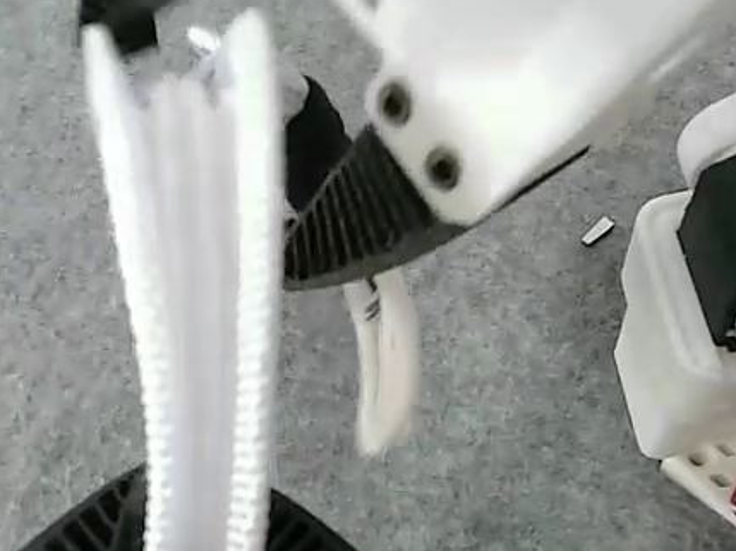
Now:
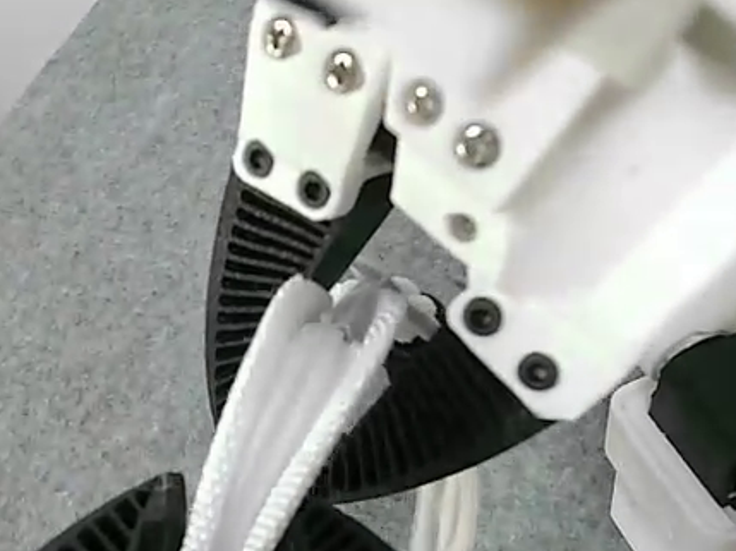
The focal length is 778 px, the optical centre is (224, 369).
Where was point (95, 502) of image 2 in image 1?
[48, 386]
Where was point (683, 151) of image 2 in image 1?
out of view
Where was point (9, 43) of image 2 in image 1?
out of view
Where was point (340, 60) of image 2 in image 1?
out of view
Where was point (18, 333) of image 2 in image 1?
out of view
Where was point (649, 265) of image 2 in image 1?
moved
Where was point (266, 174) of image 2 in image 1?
out of view
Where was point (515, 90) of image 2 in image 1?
out of view
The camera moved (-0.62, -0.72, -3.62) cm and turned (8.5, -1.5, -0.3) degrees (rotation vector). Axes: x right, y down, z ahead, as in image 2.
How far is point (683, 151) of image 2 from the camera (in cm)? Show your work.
Match in image 1: out of view, so can't triangulate
Estimated depth: about 8.2 cm
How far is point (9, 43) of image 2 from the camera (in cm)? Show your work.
Match in image 1: out of view, so can't triangulate
Estimated depth: about 103.8 cm
